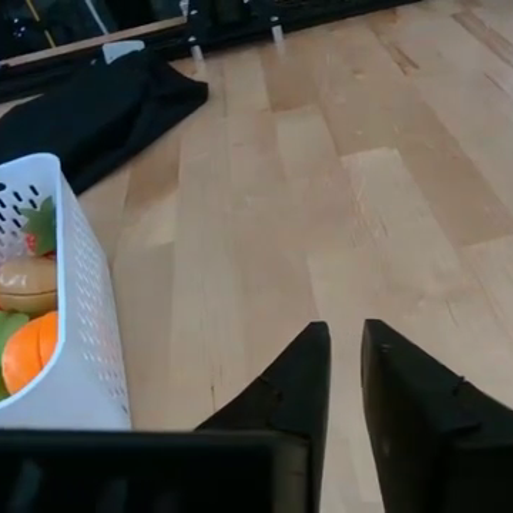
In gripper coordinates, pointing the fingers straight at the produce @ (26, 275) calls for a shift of 18 centimetres left and 5 centimetres down.
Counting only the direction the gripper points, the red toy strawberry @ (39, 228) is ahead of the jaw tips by 19 centimetres.
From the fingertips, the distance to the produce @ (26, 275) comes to 25 centimetres.
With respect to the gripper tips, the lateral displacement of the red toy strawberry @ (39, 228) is 18 centimetres left.
